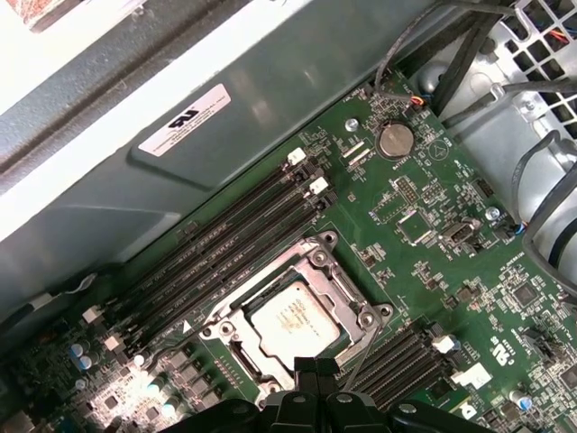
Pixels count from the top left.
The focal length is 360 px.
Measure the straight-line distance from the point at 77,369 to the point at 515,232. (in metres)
0.274 m
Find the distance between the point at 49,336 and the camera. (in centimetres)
21.9 cm
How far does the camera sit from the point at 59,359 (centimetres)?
21.9 cm
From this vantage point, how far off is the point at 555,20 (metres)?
0.182 m
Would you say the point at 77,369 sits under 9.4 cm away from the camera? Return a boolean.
false
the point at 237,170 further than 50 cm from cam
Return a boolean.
false
